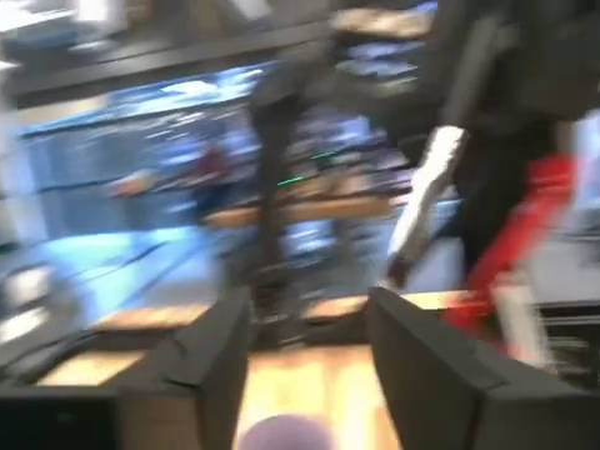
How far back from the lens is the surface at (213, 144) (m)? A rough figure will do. I'd say 4.4 m.
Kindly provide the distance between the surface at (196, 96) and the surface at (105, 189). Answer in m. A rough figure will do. I'd say 1.5 m.
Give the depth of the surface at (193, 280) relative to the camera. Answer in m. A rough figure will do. Estimated at 3.6 m.
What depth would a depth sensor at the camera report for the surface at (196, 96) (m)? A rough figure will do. 4.4 m from the camera.
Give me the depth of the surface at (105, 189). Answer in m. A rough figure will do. 4.5 m from the camera.
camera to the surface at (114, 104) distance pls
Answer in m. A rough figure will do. The surface at (114, 104) sits about 4.4 m away.
